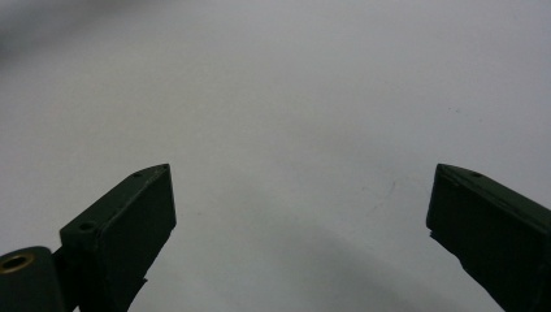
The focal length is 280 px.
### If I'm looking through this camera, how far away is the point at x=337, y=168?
16.3 cm

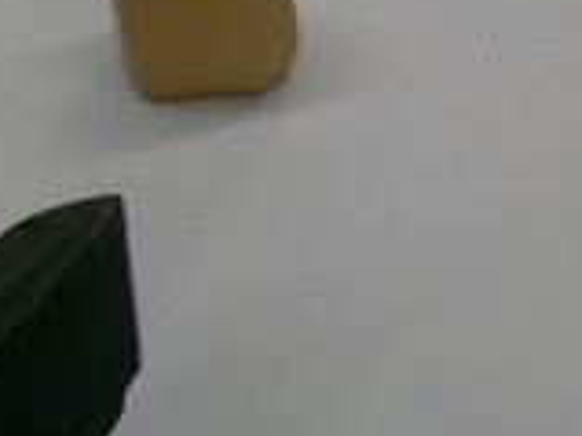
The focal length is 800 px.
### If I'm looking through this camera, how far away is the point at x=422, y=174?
27.3 cm

